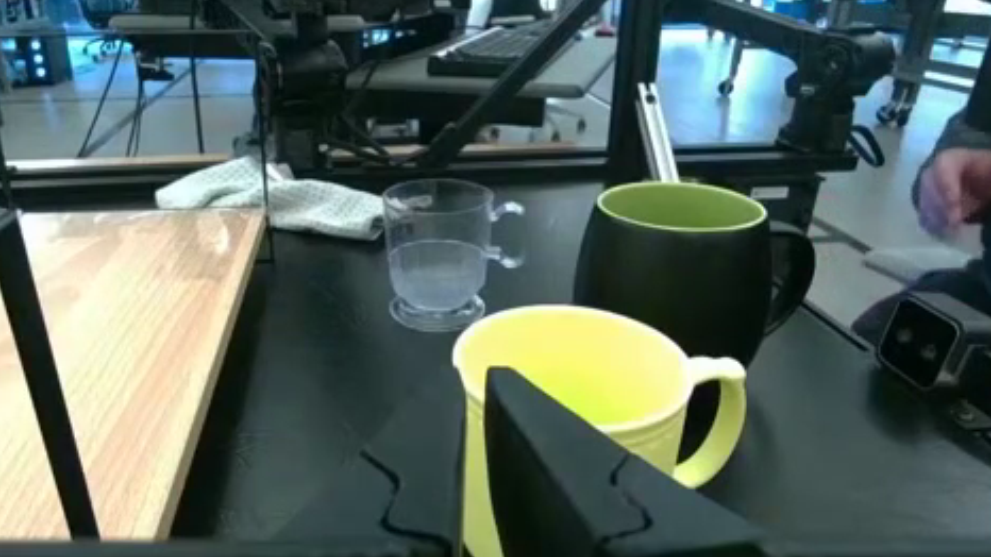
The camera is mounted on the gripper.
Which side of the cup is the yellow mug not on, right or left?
left
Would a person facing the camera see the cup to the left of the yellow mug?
no
